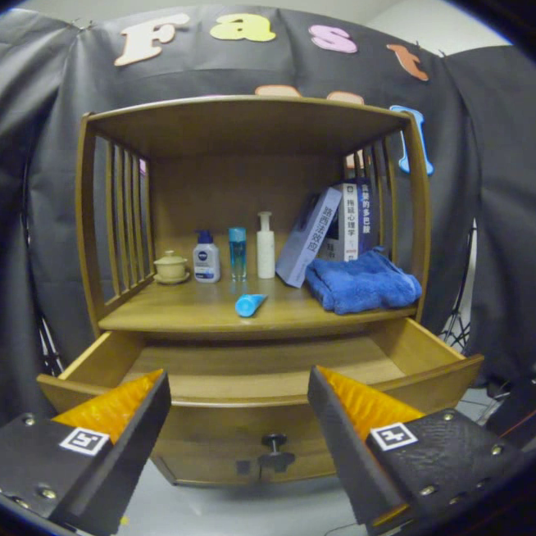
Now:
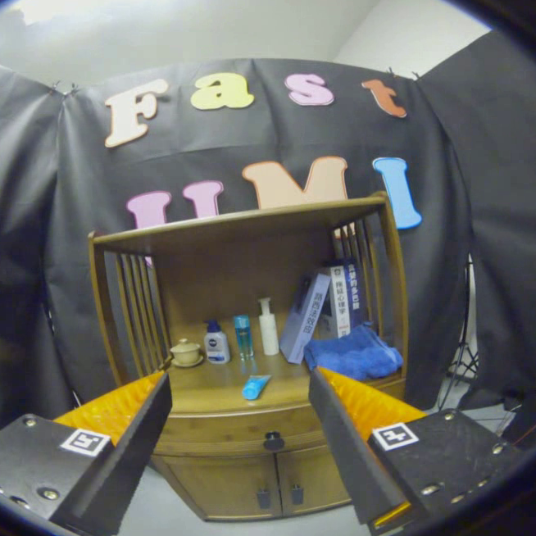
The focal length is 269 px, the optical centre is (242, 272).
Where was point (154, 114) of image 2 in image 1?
[170, 39]
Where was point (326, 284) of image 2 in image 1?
[337, 200]
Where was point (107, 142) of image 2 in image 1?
[117, 61]
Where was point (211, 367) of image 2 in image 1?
[198, 285]
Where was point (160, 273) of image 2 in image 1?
[153, 180]
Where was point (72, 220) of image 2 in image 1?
[67, 128]
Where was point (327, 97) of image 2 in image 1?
[350, 47]
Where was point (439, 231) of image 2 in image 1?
[449, 187]
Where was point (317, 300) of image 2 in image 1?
[326, 215]
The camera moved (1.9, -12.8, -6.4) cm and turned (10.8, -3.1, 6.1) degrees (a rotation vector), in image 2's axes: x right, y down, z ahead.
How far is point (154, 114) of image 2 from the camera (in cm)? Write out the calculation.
Same point in image 1: (170, 39)
Lens distortion: too large to triangulate
Depth by eye ≈ 81.1 cm
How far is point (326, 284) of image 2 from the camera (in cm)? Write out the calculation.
Same point in image 1: (337, 200)
Lens distortion: too large to triangulate
Depth by eye ≈ 60.7 cm
